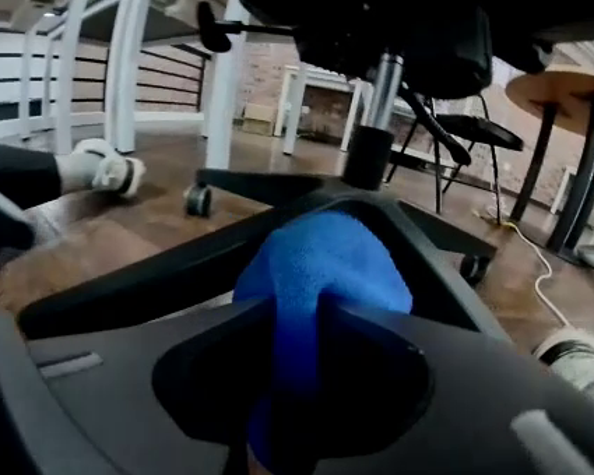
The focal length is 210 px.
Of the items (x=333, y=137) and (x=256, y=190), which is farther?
(x=333, y=137)

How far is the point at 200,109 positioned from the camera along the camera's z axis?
2.57 metres

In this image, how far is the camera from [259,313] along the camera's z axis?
8.9cm

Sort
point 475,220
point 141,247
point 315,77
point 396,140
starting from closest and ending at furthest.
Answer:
point 141,247
point 475,220
point 315,77
point 396,140

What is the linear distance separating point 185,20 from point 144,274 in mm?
1100

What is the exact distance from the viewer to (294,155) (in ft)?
4.13

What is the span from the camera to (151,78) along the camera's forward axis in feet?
5.43

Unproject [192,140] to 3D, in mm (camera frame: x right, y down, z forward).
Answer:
(-667, -588, 1146)

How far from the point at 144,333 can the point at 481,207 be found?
1.54 metres

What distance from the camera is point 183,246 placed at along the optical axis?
0.488ft

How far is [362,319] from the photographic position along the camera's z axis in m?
0.08

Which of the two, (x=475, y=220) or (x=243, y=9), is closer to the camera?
(x=243, y=9)

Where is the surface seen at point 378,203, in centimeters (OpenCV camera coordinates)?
(8.5, -3.4, 21.0)

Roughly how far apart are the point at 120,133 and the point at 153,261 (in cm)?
90.6

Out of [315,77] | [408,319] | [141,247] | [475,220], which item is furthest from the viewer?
[315,77]

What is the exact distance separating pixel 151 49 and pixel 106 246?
2.60 m

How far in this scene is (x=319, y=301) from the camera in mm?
102

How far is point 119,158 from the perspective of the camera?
14.19 inches

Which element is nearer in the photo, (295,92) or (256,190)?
(256,190)

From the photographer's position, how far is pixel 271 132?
6.583 ft

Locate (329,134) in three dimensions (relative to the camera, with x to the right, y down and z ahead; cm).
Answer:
(41.6, -129.3, 244.2)

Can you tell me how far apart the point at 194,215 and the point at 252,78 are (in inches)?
111.67

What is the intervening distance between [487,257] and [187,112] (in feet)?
10.73
